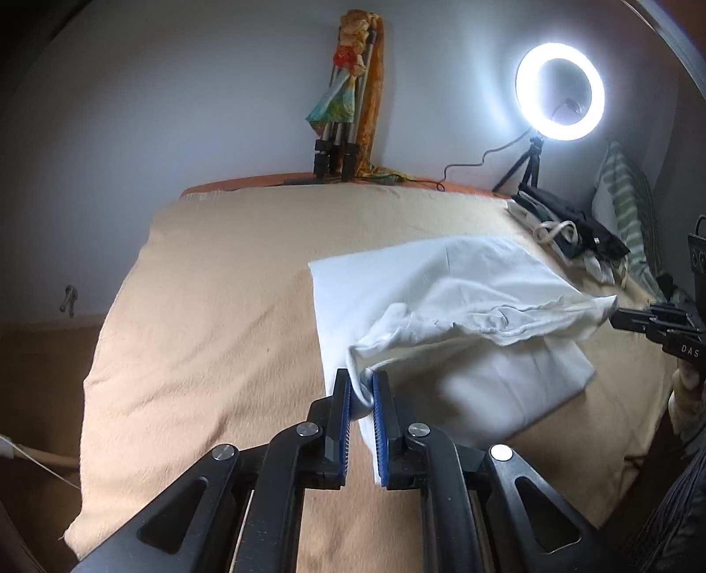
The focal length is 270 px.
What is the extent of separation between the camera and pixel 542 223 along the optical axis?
1.290ft

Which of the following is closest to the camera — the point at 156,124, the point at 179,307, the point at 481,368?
the point at 481,368

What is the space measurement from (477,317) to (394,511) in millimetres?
142

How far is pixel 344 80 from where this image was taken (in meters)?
0.310

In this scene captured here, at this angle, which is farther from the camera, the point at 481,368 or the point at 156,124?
the point at 156,124

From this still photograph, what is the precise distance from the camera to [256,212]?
0.326m

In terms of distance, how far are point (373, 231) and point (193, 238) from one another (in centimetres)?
22.1

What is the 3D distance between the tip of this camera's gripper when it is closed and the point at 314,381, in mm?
55

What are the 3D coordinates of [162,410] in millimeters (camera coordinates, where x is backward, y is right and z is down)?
(-139, -131, 73)

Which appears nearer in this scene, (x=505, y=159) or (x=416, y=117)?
(x=416, y=117)

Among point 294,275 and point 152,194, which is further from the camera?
point 152,194

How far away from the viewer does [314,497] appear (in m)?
0.122

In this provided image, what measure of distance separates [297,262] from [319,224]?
8.2 centimetres

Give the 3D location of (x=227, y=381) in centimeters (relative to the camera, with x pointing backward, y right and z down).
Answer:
(-16.4, -8.7, 5.3)

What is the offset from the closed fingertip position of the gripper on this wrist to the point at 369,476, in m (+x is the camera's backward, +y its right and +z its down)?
(-0.005, 0.009, 0.067)

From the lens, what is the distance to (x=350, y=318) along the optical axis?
0.607 feet

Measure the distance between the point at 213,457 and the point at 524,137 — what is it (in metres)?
0.786

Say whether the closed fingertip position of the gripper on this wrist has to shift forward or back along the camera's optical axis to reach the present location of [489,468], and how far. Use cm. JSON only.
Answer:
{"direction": "back", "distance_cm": 7.4}

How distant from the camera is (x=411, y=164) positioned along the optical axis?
20.49 inches

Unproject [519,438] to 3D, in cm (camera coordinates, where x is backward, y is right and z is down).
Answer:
(-15.4, 12.0, 9.9)

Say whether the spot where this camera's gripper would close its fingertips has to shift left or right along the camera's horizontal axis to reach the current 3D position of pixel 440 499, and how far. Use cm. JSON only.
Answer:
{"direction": "right", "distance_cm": 2.0}

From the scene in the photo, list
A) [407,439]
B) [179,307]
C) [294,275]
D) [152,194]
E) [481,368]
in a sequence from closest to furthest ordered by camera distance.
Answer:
[407,439] < [481,368] < [179,307] < [294,275] < [152,194]

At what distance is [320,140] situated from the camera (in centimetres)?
39.3

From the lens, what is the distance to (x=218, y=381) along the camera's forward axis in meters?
0.163

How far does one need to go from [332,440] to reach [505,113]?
708 millimetres

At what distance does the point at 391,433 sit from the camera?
7.4 cm
